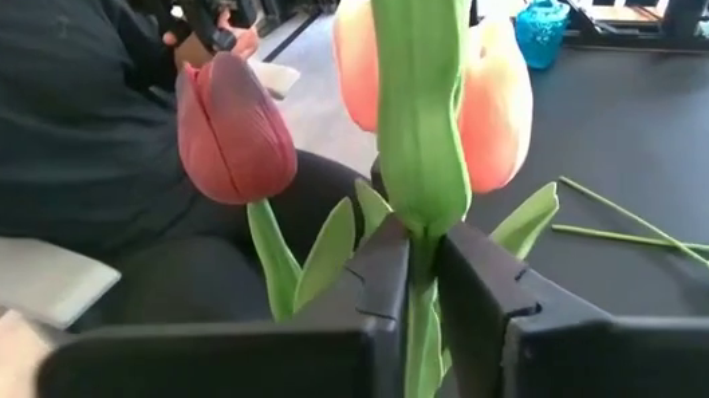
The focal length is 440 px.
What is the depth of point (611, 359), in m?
0.04
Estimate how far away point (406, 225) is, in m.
0.10
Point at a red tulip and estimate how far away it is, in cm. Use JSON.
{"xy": [236, 145], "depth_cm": 12.5}
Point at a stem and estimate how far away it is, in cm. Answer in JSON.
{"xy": [566, 181], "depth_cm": 52.6}
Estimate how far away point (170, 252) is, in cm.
70.8
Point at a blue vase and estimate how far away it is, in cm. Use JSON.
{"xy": [543, 18], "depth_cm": 68.0}
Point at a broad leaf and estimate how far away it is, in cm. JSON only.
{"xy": [331, 252], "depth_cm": 12.0}
